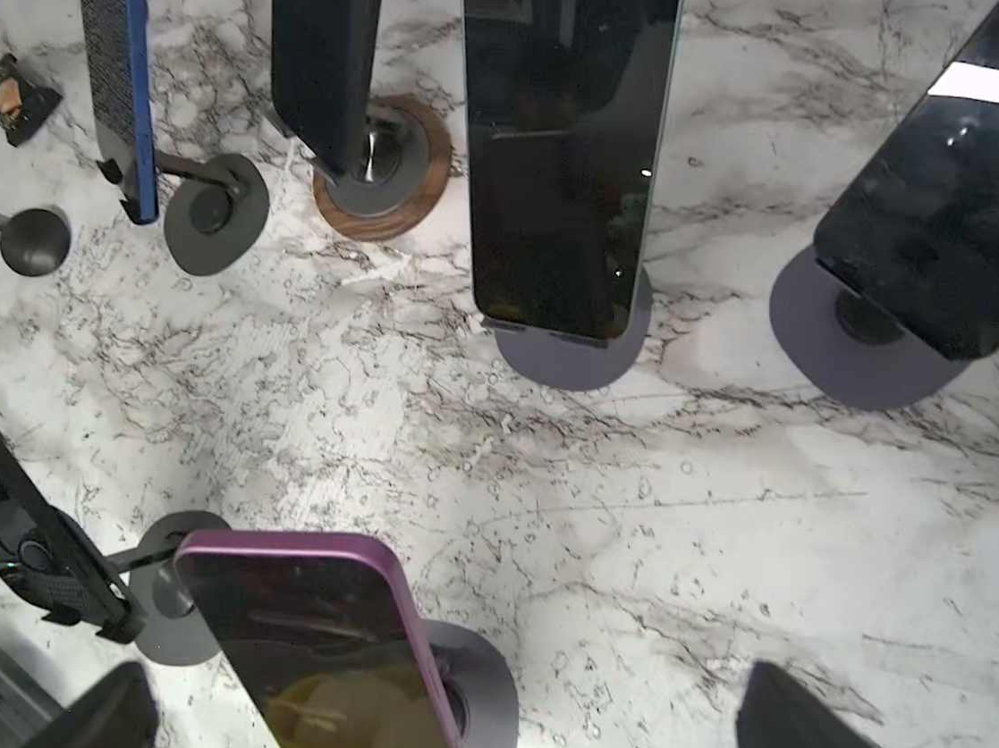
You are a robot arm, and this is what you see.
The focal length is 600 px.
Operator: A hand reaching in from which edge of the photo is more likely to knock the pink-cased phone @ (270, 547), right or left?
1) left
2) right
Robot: 1
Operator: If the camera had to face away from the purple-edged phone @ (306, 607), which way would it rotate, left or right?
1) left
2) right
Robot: 2
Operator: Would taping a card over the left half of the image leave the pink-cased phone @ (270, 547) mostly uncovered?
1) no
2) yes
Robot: 1
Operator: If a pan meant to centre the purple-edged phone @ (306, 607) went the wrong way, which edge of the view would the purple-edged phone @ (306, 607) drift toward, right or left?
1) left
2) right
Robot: 1
